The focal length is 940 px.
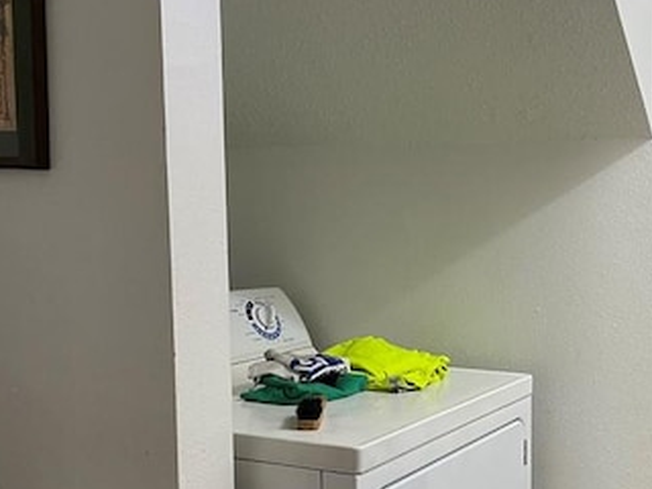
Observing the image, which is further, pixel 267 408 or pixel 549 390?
pixel 549 390

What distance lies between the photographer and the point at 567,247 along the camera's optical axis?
1.94 metres

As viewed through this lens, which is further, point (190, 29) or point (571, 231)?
point (571, 231)

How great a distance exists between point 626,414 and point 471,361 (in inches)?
14.3

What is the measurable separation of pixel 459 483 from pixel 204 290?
61 cm

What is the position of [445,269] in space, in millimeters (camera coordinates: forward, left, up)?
(2089, -268, -57)

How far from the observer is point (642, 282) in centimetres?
186

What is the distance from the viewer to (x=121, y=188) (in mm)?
1265

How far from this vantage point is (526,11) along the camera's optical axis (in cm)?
164

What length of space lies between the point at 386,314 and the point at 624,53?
32.1 inches

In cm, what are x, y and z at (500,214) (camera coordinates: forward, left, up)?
(202, -38, 6)

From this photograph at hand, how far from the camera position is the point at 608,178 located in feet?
6.21

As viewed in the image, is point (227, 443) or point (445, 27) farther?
point (445, 27)

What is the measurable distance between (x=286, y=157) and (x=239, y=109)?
191 mm

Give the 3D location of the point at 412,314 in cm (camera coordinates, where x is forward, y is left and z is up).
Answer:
(213, -20, -16)

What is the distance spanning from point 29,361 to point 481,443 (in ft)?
2.57

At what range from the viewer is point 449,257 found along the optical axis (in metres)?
2.08

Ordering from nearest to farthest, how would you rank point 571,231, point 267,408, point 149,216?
point 149,216 < point 267,408 < point 571,231

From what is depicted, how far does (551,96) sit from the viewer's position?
182 centimetres

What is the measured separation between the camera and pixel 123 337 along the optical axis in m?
1.28

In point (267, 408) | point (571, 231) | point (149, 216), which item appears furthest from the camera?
point (571, 231)

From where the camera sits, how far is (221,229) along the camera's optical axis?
1.32 metres

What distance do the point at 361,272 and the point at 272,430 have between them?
0.82 metres
